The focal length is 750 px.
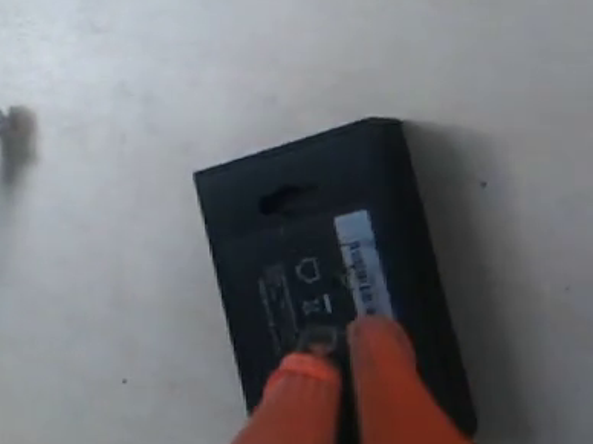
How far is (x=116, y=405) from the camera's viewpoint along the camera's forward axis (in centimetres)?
25.0

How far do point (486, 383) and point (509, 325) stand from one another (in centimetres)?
1.7

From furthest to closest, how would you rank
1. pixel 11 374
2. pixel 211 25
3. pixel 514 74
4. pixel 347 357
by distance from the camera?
pixel 11 374 → pixel 211 25 → pixel 514 74 → pixel 347 357

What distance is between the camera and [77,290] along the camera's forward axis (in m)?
0.252

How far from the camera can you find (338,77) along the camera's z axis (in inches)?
8.04

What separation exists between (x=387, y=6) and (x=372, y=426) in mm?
136

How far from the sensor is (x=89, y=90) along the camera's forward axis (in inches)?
9.52

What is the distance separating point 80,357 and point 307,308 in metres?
0.100

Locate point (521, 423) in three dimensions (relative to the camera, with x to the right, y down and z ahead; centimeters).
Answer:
(5.8, 5.1, 19.2)

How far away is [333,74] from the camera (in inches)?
8.06

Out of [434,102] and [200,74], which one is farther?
[200,74]

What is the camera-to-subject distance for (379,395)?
0.308 feet

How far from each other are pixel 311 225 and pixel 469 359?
0.182 ft

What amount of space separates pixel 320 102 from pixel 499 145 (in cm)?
5.1

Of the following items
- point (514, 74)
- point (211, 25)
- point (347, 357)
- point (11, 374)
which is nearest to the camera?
point (347, 357)

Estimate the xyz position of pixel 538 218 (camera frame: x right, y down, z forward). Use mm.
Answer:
(60, -1, 185)

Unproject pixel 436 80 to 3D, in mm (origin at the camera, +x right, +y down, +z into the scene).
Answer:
(36, -37, 192)

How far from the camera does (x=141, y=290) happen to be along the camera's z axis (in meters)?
0.241

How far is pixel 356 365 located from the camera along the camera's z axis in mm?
102

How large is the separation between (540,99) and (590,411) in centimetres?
7.8

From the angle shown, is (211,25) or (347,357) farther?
(211,25)

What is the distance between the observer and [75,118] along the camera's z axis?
0.804 ft

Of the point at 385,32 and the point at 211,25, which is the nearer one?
the point at 385,32
